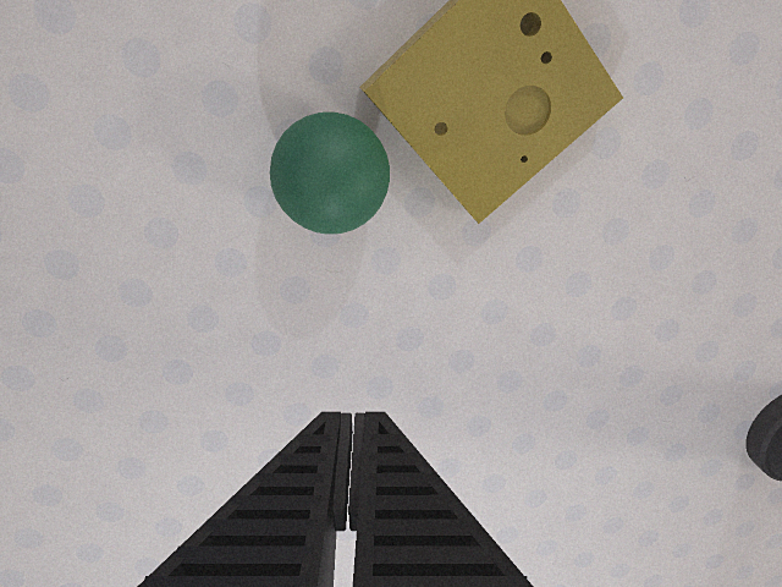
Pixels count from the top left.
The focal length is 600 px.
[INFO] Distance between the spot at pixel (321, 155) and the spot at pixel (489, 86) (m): 0.11
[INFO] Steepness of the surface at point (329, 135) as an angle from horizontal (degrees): 51
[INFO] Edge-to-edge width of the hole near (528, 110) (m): 0.03
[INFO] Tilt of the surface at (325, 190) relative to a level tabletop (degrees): 8
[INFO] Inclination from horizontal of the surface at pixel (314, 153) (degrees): 37
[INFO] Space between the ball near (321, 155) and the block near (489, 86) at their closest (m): 0.01
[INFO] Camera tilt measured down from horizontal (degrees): 63
